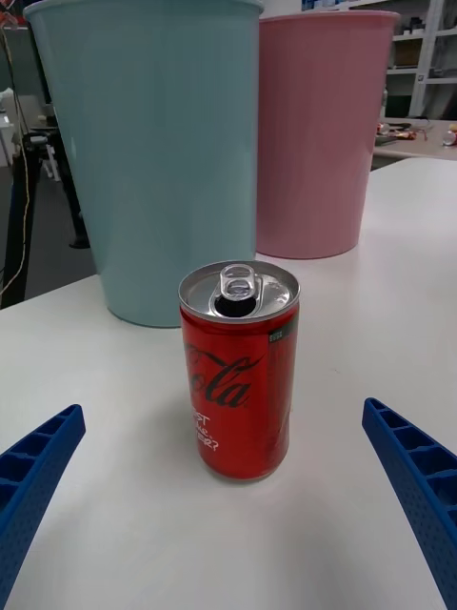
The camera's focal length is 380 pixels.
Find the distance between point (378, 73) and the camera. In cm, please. 34 centimeters
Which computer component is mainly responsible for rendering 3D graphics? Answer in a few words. The graphics processing unit (GPU)
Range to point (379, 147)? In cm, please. 152 centimeters
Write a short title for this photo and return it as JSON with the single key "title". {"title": "Opened Red Cola Can Between Blue Gripper Fingers"}
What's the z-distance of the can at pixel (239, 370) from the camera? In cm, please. 15 centimeters
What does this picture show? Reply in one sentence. An opened red cola can stands on a white table between two blue gripper fingers, with a light blue bin and a pink bin behind it.
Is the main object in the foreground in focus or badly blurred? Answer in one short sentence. The main object is reasonably in focus.
